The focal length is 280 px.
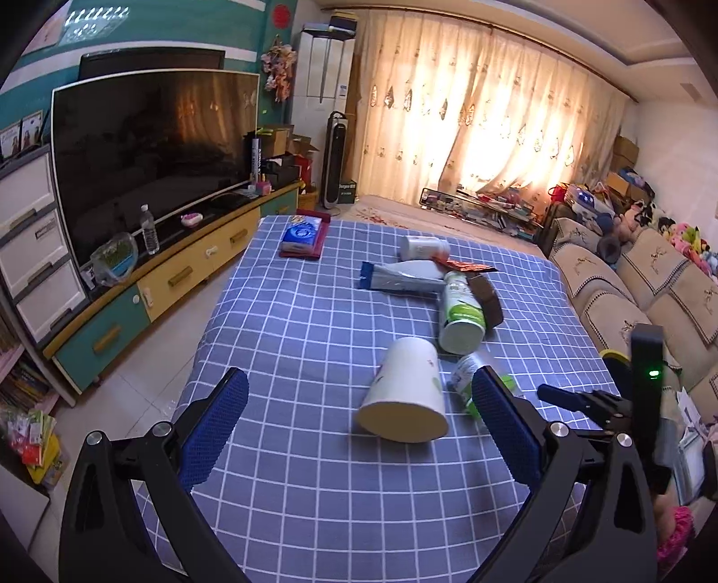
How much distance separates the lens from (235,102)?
1.367 meters

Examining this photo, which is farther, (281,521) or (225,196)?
(225,196)

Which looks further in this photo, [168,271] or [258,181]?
[258,181]

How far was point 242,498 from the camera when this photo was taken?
0.542 feet

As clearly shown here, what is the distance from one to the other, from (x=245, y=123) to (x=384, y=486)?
2.097 m

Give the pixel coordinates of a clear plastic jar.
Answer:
(465, 379)

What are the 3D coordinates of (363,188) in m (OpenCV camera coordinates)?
(0.072, -1.172, 2.866)

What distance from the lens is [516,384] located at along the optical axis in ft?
0.952

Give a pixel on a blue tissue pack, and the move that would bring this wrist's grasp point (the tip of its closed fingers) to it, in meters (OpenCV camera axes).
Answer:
[303, 236], offset (-0.089, -0.134, 0.319)

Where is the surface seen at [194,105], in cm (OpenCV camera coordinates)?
(-93.6, -109.1, 109.8)

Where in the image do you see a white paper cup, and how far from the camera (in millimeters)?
(406, 395), 203 millimeters

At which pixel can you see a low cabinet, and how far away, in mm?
(171,278), 1151 mm

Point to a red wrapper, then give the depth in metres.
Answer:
(469, 267), 0.433 metres

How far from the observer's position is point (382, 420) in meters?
0.215

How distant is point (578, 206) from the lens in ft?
5.736

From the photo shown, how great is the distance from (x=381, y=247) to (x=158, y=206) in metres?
1.375

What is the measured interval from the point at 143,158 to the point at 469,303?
1.558 m

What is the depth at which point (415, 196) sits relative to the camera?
109.09 inches

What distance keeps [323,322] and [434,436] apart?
191 millimetres

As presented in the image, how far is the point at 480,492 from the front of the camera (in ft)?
0.614

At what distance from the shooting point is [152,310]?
3.526ft

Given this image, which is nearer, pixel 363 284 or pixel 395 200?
pixel 363 284

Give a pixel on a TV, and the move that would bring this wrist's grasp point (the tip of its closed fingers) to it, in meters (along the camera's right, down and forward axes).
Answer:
[148,157], offset (-1.079, -0.750, 0.862)
